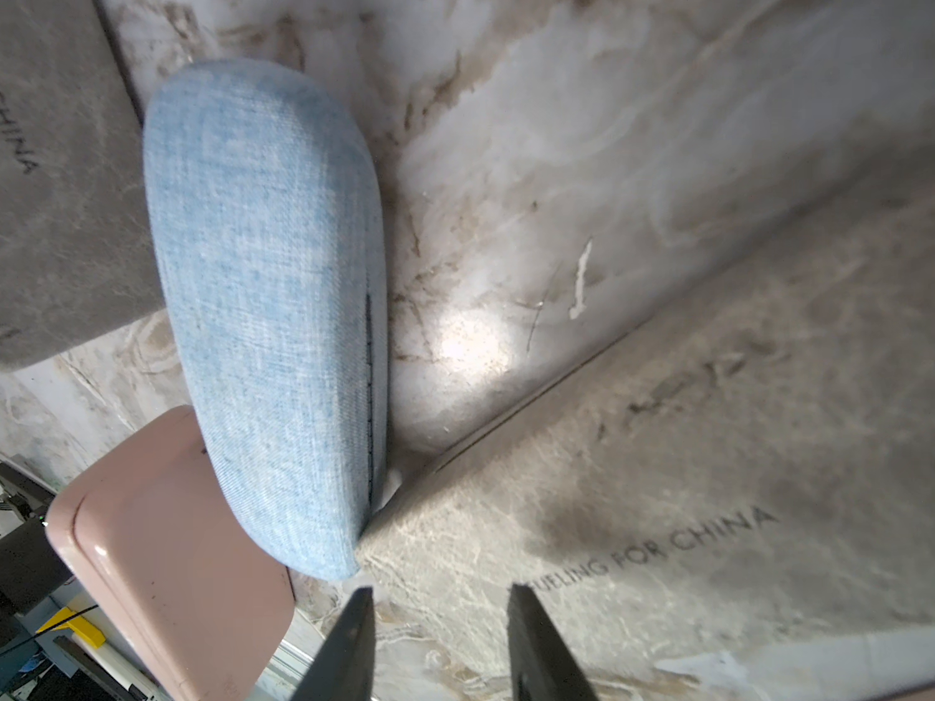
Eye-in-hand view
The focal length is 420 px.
Fingertips to the pink case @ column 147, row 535: how far (centimetres)?
Answer: About 12.7 cm.
